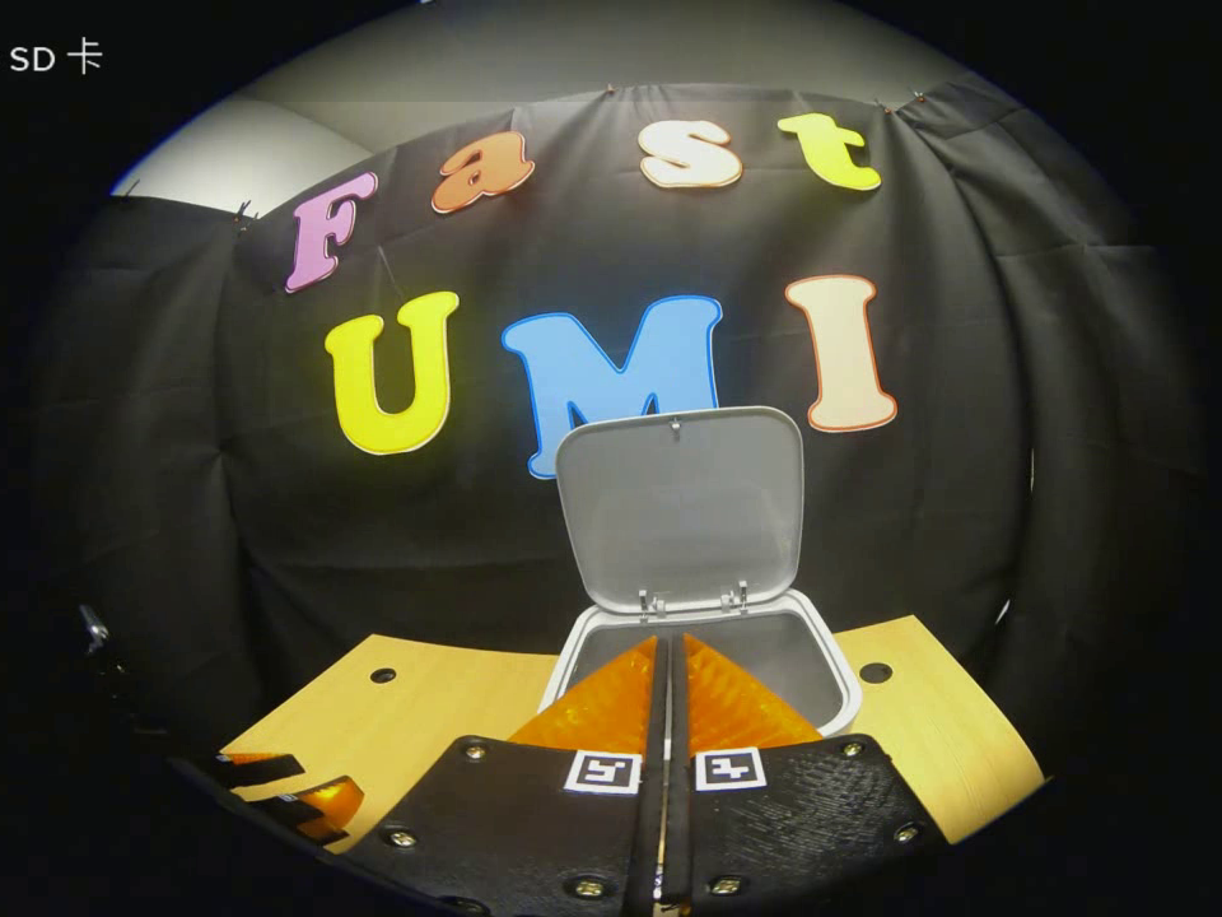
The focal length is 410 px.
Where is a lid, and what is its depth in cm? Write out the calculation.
Pixel: (682, 482)
Edges: (566, 522), (802, 499)
Size in the image = sqrt((802 - 566)**2 + (522 - 499)**2) = 237 px
True size ~ 19.1 cm
Distance from the camera = focal length * true size / size in the image = 410 * 19.1 / 237 = 33.0 cm
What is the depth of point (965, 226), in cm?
50.4
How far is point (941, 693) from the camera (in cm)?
39.7
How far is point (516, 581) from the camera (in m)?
0.632
